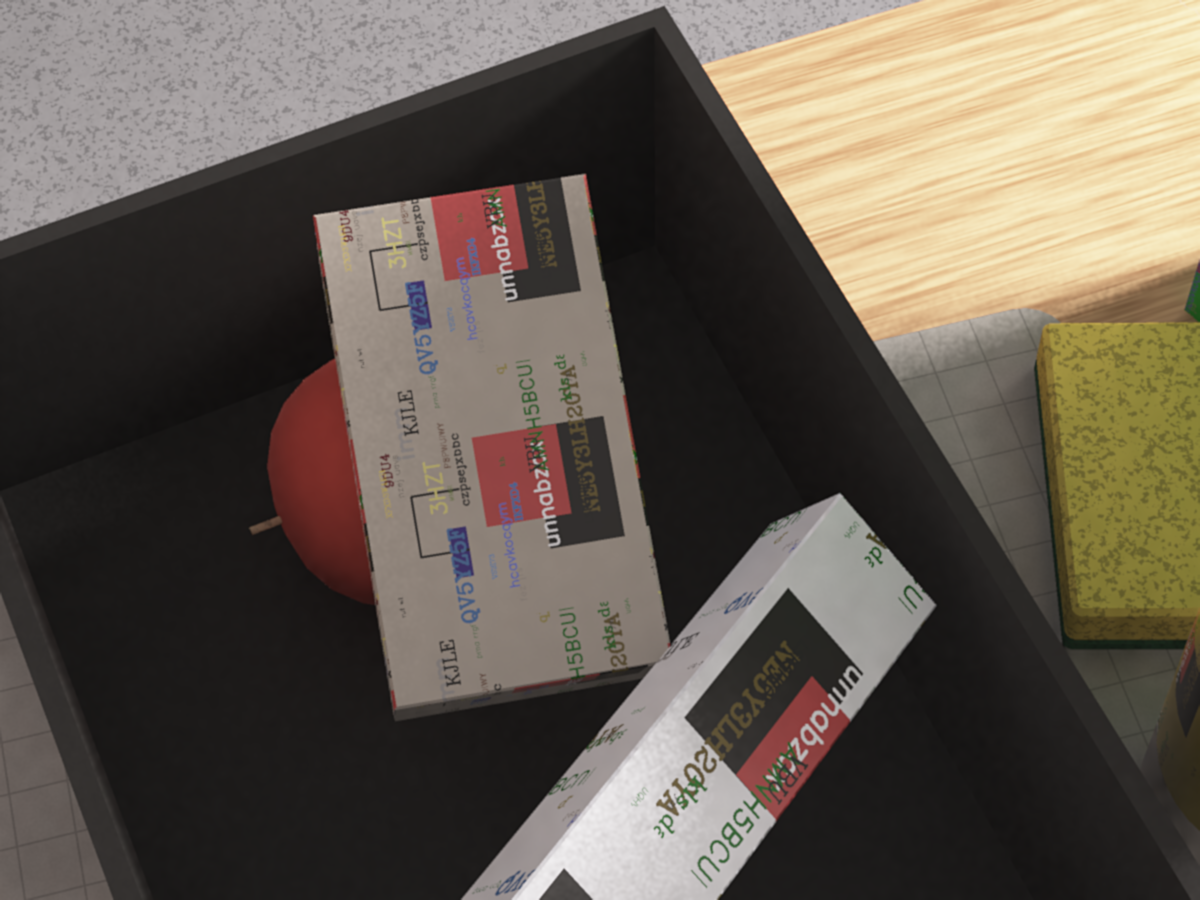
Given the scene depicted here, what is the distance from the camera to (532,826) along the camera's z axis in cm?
65.2

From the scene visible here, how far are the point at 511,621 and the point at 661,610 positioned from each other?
0.042 metres

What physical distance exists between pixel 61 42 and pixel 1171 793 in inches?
55.41

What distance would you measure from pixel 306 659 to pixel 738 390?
177 mm

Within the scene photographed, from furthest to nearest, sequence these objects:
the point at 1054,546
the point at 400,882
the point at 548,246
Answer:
the point at 1054,546 → the point at 400,882 → the point at 548,246

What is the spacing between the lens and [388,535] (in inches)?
27.52

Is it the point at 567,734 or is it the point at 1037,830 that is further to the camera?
the point at 567,734

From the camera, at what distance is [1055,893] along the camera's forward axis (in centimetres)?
75.2

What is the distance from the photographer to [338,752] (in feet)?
2.643

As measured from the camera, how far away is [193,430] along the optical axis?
87.2 cm

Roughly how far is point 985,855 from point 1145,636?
0.302 feet

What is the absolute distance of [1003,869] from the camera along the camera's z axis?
0.780 m

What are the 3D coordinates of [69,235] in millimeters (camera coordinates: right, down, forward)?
(-162, -66, 772)

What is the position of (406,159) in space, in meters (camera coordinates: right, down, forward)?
(-0.062, -0.093, 0.812)

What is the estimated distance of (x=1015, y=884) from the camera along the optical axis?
77.7 centimetres

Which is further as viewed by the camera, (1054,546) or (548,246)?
(1054,546)

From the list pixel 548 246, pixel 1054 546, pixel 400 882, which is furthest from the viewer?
pixel 1054 546

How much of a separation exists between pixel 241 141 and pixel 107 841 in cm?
129.1

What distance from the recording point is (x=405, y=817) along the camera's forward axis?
2.602ft

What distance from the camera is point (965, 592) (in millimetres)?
728

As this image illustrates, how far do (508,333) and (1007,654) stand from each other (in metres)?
0.168

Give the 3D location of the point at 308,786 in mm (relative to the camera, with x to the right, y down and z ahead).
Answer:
(-92, 107, 799)
